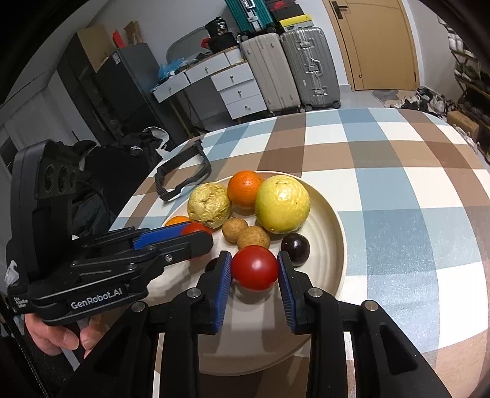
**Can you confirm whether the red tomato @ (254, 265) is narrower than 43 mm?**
Yes.

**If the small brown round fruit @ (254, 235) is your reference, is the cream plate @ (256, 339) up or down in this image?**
down

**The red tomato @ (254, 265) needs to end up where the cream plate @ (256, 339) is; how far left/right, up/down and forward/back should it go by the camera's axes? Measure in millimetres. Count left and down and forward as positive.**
-1, 62, 8

